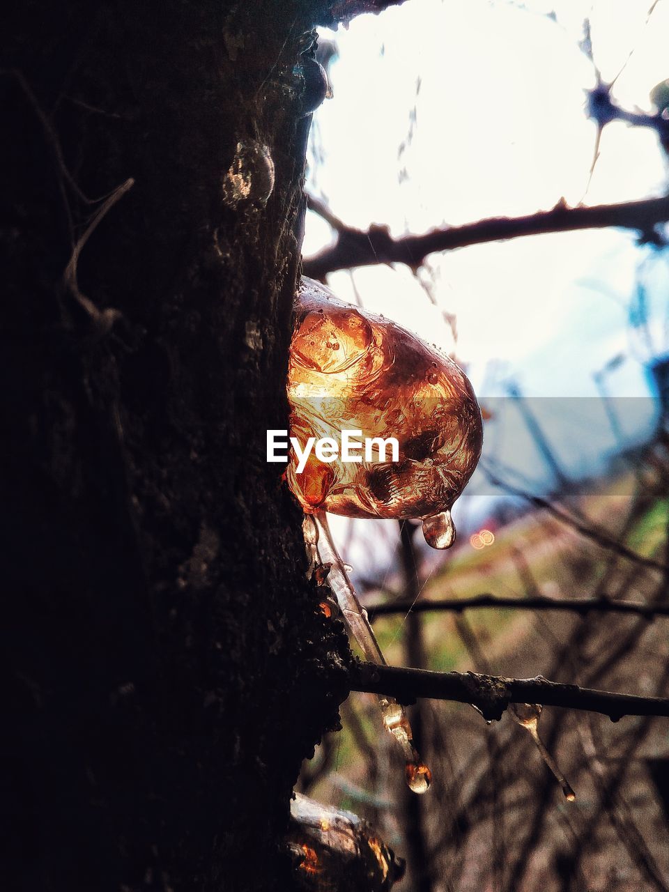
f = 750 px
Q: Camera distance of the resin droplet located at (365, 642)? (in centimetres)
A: Looks like 10.5 cm.
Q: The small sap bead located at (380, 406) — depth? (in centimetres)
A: Close to 9.7 cm.
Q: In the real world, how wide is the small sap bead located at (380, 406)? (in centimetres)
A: It's about 2.7 cm across.
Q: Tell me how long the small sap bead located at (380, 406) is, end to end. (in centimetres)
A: close to 4.0 cm
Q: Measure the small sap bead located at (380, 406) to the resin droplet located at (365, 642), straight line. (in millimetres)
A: Roughly 34 mm in a straight line.
